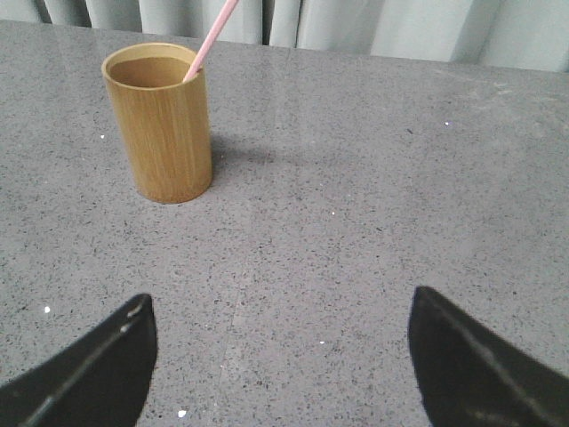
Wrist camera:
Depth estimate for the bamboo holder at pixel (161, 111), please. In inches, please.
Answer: 14.0
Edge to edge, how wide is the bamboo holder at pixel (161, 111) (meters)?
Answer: 0.075
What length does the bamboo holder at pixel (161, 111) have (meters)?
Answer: 0.147
